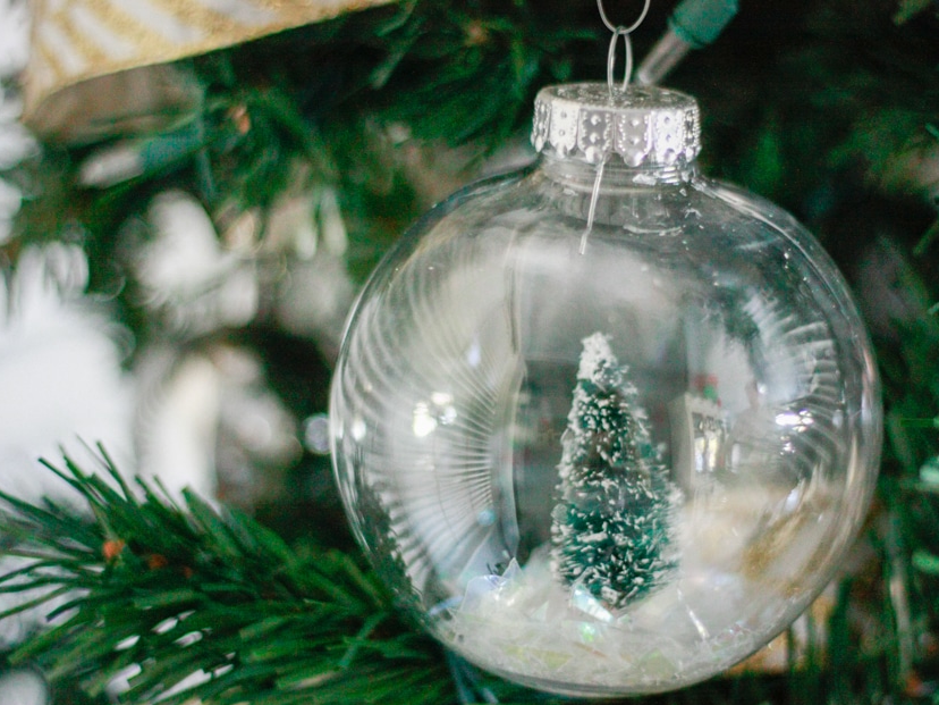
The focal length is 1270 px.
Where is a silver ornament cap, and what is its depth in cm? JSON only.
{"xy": [616, 124], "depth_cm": 18.5}
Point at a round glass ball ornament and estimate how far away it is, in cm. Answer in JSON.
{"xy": [607, 410], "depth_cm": 18.2}
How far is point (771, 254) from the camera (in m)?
0.19
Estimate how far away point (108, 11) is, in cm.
21.0
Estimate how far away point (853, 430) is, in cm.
19.2
